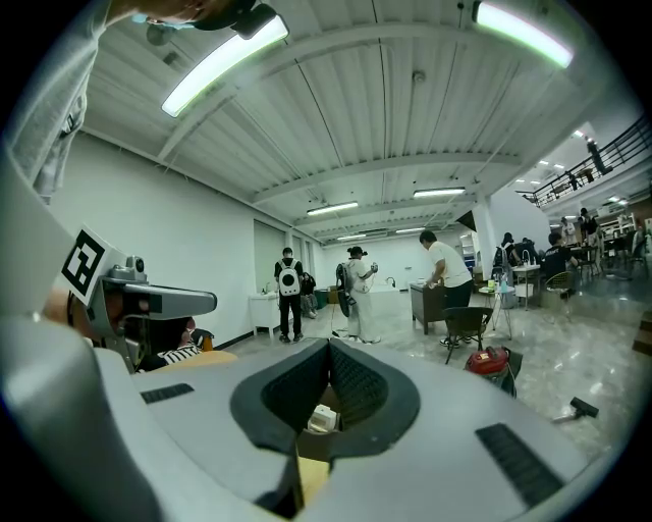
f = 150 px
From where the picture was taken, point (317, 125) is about 1.53m away.
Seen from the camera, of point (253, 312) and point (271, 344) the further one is point (253, 312).
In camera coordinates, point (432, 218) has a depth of 4.52m.
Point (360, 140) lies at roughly 1.80m from the camera.
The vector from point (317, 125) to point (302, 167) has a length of 0.86m.
